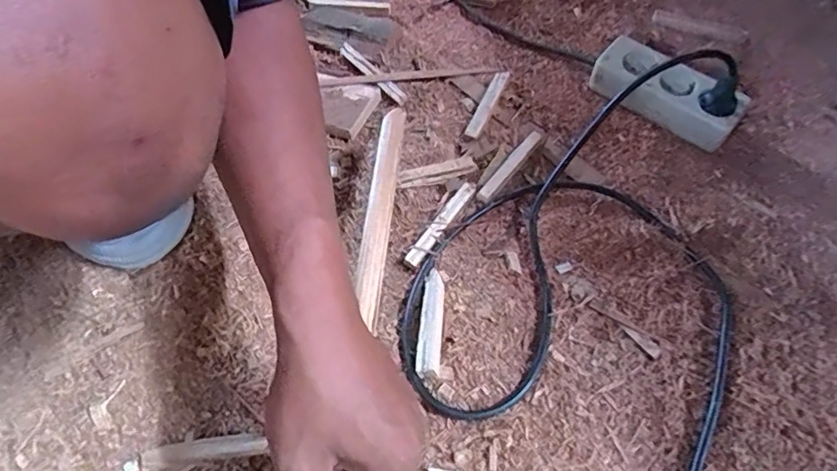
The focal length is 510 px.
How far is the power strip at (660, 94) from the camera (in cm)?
55.9
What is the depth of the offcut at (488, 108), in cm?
58.9
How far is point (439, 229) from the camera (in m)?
0.501
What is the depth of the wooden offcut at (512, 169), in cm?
54.0
